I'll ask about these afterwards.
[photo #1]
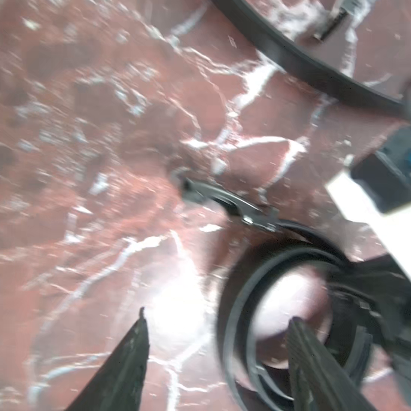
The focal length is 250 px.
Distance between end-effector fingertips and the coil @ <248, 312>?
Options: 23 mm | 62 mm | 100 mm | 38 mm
100 mm
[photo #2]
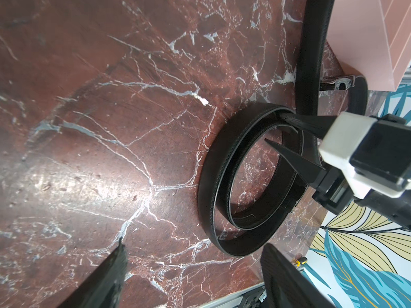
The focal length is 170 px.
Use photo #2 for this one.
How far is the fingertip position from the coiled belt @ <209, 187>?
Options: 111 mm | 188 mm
111 mm
